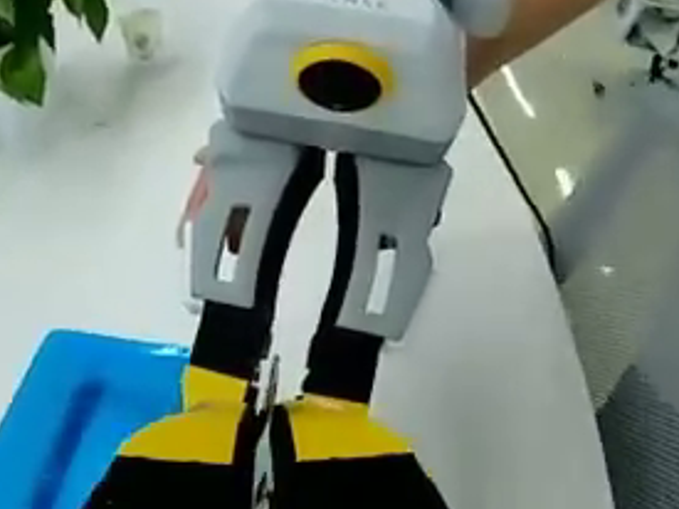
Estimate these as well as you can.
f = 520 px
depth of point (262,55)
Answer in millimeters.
129 millimeters
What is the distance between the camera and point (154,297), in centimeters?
38.9 centimeters
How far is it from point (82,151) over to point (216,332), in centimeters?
49.0 centimeters
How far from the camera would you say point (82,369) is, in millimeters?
310 millimeters
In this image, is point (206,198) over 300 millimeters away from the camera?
no
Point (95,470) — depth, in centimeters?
27.7 centimeters
